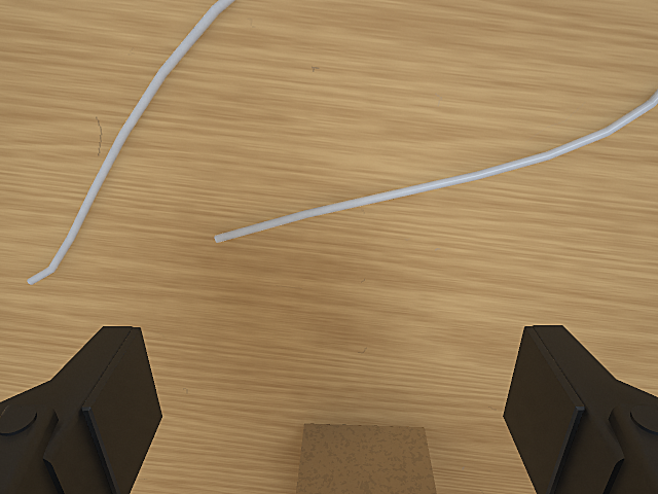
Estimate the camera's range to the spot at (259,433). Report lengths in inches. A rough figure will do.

Roughly 11 inches.

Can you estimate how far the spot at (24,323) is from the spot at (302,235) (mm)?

Roughly 174 millimetres.

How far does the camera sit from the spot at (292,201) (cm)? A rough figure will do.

Roughly 22 centimetres.

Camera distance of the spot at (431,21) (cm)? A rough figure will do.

Roughly 18 centimetres.

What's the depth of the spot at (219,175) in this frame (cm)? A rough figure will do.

Roughly 21 centimetres.

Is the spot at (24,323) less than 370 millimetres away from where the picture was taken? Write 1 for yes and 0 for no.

1

